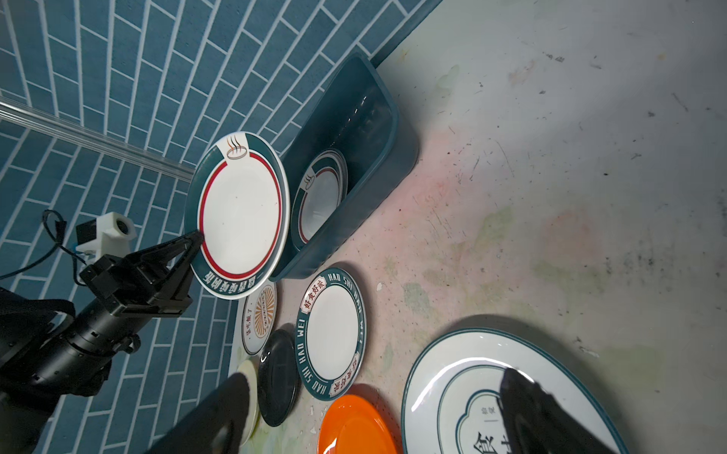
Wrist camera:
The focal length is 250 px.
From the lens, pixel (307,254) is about 0.411 meters away.
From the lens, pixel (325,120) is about 0.501 meters away.
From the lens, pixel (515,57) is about 0.295 meters away.
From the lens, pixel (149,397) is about 0.611 meters away.
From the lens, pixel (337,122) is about 0.506 meters away.
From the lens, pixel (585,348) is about 0.196 meters away.
